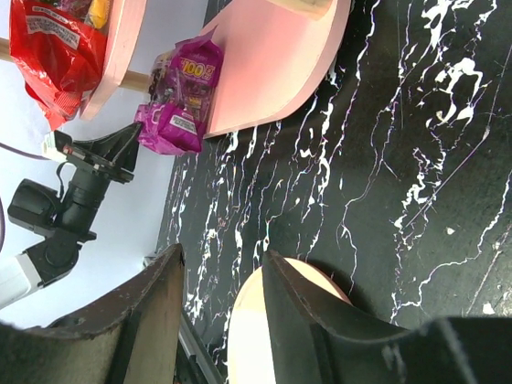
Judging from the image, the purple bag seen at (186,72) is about 16 cm long.
